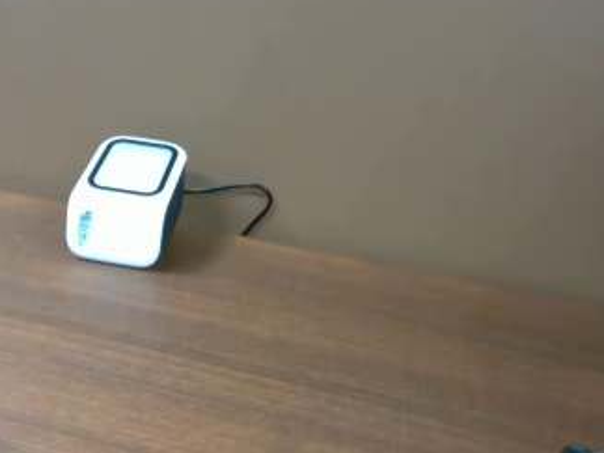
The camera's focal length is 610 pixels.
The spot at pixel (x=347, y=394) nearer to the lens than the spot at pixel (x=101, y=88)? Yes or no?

Yes

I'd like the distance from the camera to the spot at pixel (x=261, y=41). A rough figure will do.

About 0.59 m

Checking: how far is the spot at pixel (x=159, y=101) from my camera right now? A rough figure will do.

About 0.62 m

